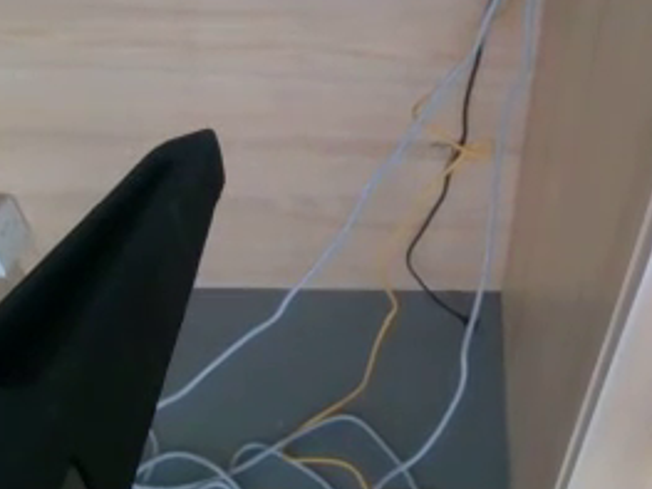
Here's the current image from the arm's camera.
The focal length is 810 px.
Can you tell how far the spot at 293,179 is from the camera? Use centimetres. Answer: Approximately 119.4 centimetres.
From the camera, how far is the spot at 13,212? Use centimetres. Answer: Approximately 128.7 centimetres.
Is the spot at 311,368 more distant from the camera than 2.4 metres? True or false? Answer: False.
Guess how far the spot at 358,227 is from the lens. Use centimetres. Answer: Approximately 125.2 centimetres.
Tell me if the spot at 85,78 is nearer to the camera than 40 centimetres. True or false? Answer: False.
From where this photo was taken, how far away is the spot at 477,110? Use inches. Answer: Approximately 41.1 inches.
